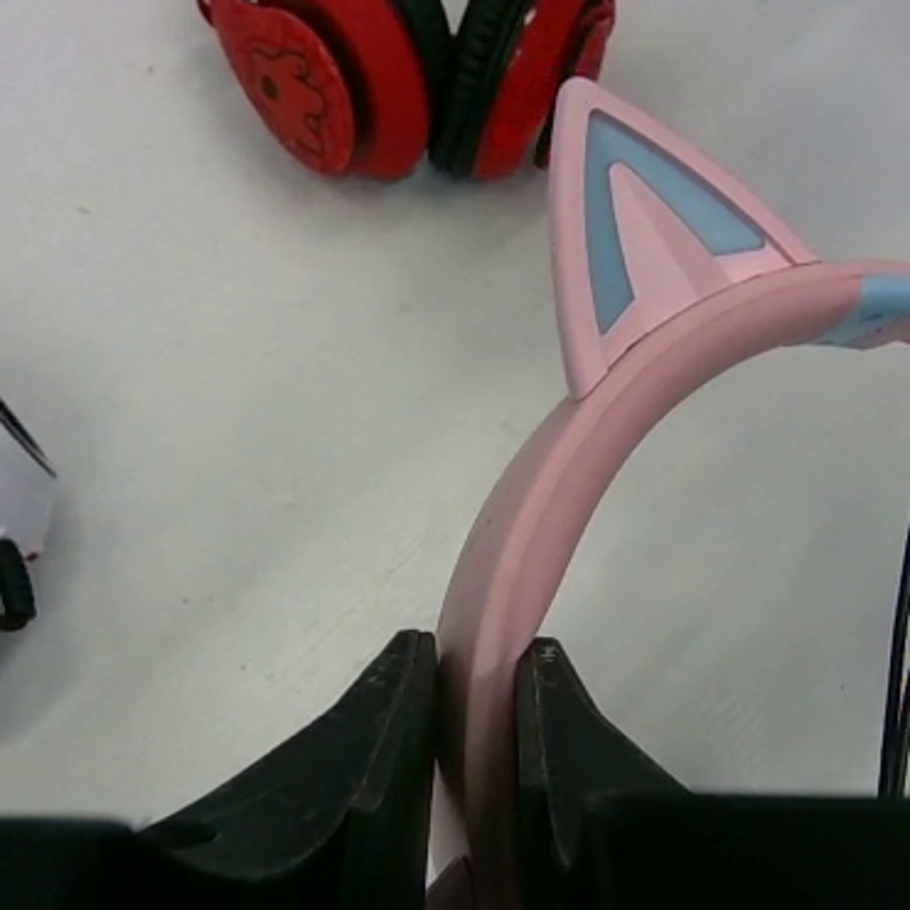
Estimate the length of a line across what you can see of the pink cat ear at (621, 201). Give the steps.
Real size ≈ 3.9 cm
Edges: (560, 96), (683, 308)
Apparent size = √((683 - 560)² + (308 - 96)²) = 245 px
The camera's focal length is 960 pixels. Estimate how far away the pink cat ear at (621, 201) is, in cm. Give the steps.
Distance = focal length × real size / apparent size = 960 × 3.9 / 245 = 15.3 cm
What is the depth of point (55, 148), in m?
0.373
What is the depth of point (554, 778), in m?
0.088
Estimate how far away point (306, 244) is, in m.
0.386
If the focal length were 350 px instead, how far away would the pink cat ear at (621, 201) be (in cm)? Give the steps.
Distance = focal length × real size / apparent size = 350 × 3.9 / 245 = 5.6 cm
